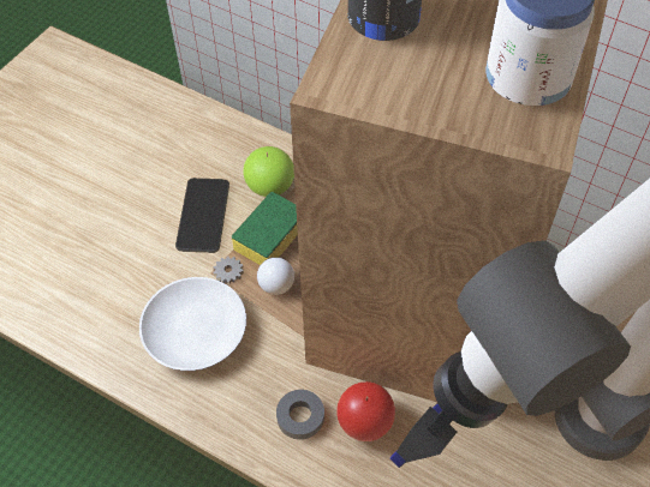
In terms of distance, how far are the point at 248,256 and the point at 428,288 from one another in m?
0.44

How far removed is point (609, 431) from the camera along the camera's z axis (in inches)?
43.42

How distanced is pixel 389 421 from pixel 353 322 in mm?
155

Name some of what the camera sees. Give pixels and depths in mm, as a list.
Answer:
- gear (231, 275): 1353 mm
- bowl (192, 323): 1315 mm
- ball (275, 276): 1301 mm

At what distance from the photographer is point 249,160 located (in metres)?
1.41

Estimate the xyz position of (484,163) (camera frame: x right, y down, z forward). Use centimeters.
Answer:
(14.8, -7.4, 79.7)

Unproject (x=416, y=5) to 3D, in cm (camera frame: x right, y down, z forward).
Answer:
(8.9, -23.1, 83.7)

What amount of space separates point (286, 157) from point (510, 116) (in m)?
0.65

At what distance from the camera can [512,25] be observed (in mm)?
747

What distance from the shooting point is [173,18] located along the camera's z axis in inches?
80.33

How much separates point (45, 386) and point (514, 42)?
1.55 meters

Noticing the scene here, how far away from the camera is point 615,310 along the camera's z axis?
2.196ft

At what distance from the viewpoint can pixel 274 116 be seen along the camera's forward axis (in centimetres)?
212.2

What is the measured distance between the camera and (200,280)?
52.10 inches

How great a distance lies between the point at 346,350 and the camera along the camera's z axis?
3.939 ft
